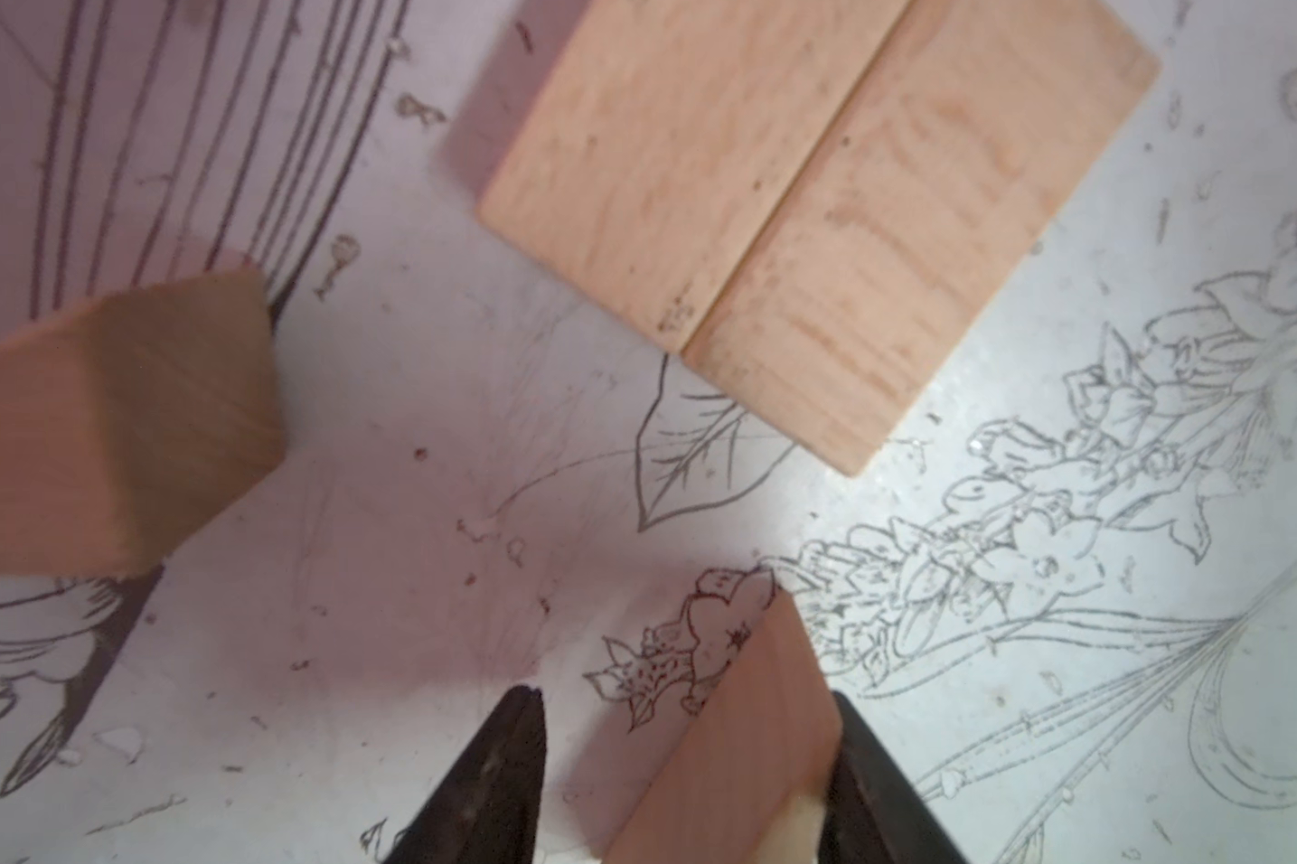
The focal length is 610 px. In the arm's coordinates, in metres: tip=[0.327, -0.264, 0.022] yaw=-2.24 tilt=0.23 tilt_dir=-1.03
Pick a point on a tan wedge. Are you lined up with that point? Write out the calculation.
Tan wedge: at (733, 778)
Spot straight below the gripper: (676, 671)
Offset right in the picture ≈ 0.007 m
Offset up in the picture ≈ -0.004 m
Picture right, in the arm's axes = (cos(yaw), sin(yaw)) = (cos(-2.24), sin(-2.24)) = (-0.620, -0.784)
Picture up, in the arm's axes = (-sin(yaw), cos(yaw)) = (0.784, -0.620)
Move = offset right · picture right + offset up · picture up = 0.007 · (-0.620, -0.784) + (-0.004) · (0.784, -0.620) = (-0.007, -0.003) m
New position = tip + move = (0.327, -0.264) + (-0.007, -0.003) = (0.320, -0.267) m
Distance to move = √((-0.007)² + (-0.003)²) = 0.008 m
Lined up (within 0.02 m)? 0.008 < 0.02, so yes
